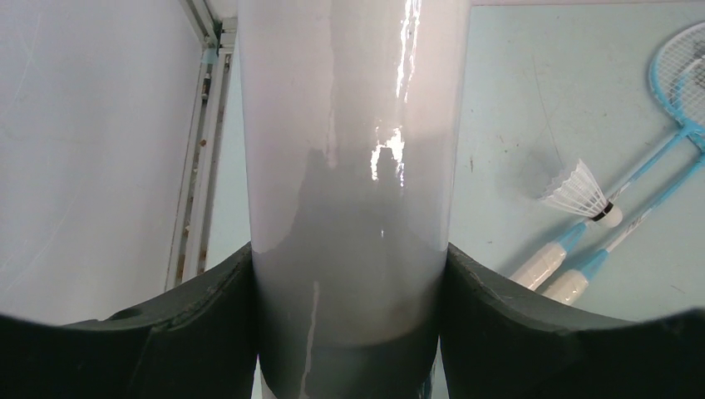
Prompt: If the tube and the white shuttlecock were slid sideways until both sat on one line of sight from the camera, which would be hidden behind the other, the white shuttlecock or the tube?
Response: the white shuttlecock

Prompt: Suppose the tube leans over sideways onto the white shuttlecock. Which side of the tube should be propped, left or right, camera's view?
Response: right

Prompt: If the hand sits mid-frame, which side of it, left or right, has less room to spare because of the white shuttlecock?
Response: right

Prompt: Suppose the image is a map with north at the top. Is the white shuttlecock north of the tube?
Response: no

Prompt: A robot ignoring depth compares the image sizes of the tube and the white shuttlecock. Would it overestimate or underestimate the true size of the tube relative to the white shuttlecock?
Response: overestimate

